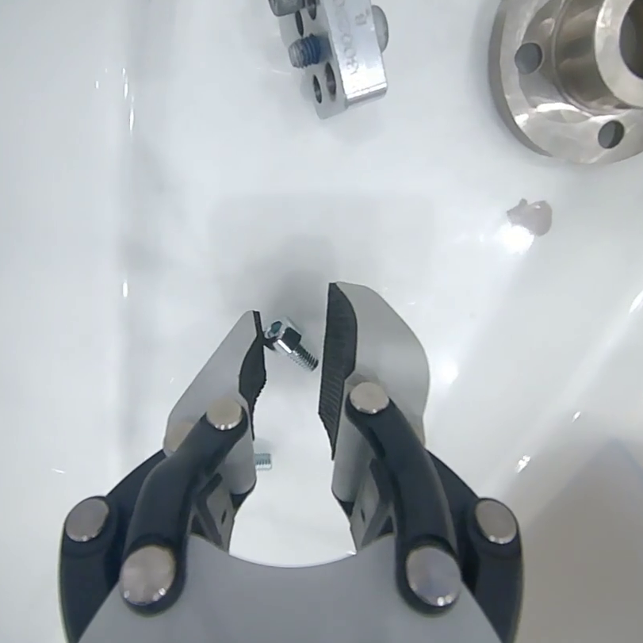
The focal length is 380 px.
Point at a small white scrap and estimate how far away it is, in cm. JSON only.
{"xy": [532, 215], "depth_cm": 12.1}
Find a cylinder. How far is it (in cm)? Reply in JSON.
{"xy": [334, 13], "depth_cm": 7.7}
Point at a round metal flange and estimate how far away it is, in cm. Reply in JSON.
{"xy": [607, 35], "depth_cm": 8.4}
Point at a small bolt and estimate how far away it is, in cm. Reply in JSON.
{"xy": [292, 349], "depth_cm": 14.5}
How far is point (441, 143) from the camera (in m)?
0.114
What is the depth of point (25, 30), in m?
0.108
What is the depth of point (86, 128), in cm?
12.1
